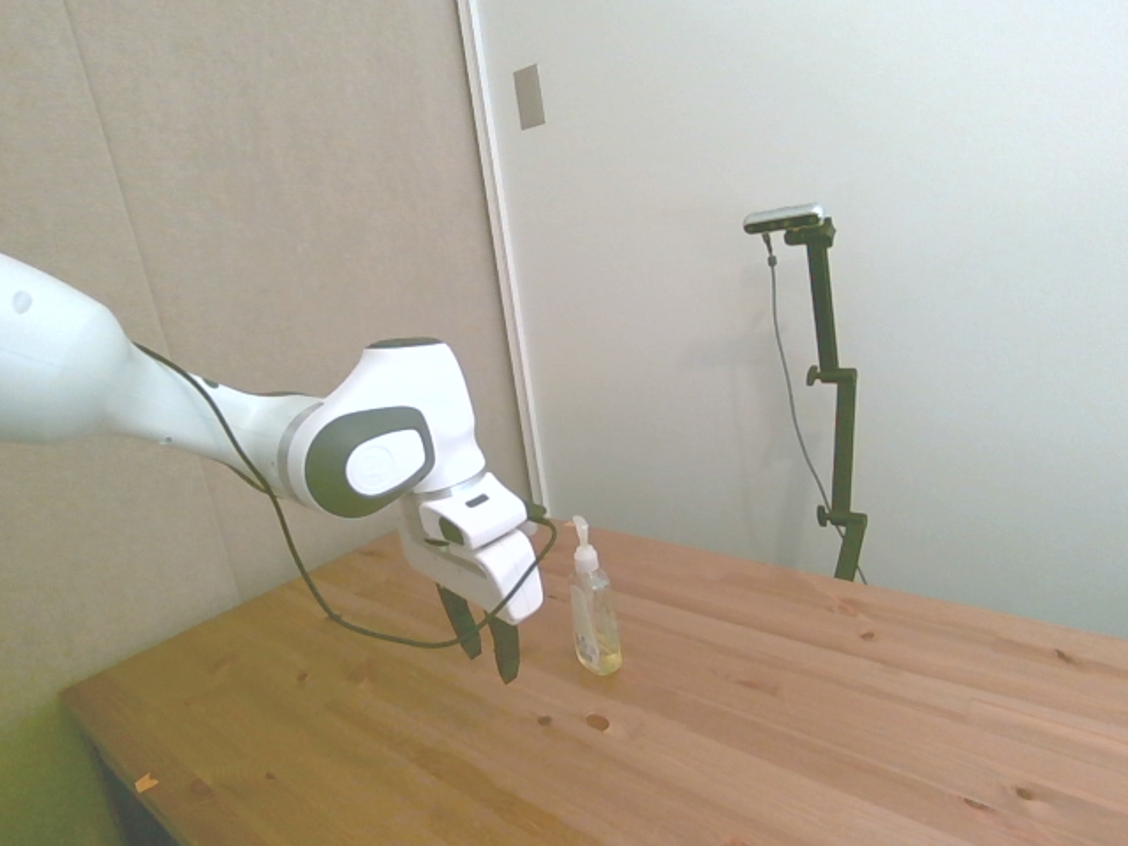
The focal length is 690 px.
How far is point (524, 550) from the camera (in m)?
0.609
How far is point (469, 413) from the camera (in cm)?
62.4
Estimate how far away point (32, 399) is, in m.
0.388
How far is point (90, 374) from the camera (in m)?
0.409
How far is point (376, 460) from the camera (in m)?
0.543
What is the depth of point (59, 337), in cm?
39.1
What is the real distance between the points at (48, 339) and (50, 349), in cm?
0.6
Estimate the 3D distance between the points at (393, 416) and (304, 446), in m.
0.071
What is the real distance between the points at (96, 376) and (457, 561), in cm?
34.0
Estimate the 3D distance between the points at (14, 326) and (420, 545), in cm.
40.8
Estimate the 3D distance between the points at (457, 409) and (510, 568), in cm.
14.5
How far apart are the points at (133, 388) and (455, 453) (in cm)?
24.8
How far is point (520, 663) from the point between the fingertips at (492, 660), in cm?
4.4
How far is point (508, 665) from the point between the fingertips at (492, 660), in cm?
4.7
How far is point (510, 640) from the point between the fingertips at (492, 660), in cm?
6.6
